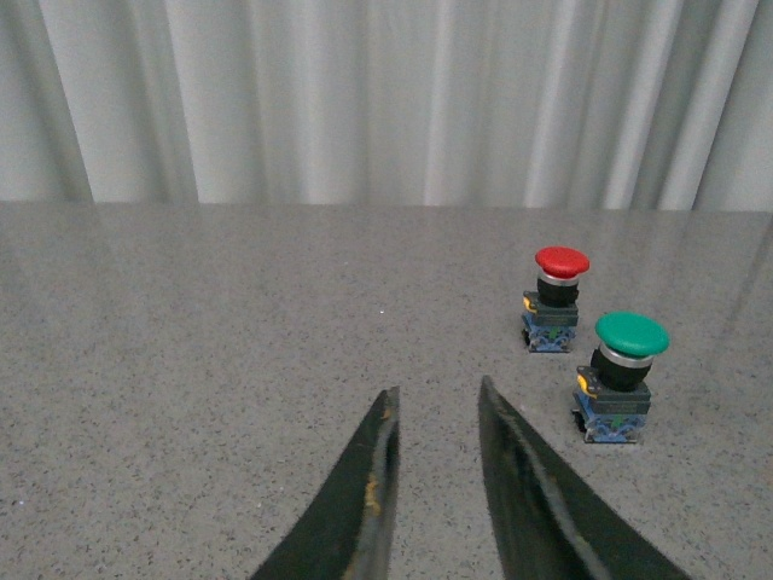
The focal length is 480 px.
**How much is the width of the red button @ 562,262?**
3.5 cm

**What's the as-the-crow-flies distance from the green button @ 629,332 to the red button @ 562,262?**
~8.7 cm

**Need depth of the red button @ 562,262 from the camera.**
I'd say 34.5 cm.

